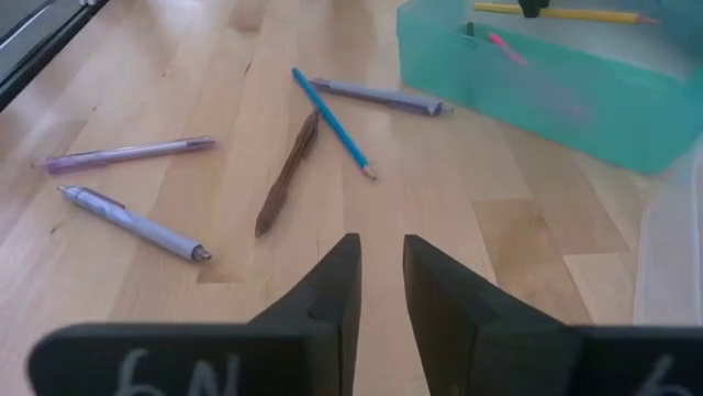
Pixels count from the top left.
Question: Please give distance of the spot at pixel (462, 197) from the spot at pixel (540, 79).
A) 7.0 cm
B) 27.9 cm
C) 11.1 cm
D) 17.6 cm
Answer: C

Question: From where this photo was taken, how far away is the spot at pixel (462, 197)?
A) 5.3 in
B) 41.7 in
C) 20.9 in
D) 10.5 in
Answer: D

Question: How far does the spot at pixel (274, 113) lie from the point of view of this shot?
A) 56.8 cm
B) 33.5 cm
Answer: B

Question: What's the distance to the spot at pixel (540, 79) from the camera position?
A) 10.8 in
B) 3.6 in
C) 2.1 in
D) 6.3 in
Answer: A

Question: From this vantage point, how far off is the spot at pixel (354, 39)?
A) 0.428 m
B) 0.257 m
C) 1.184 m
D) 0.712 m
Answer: A

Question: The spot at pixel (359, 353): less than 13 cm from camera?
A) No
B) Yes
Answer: A

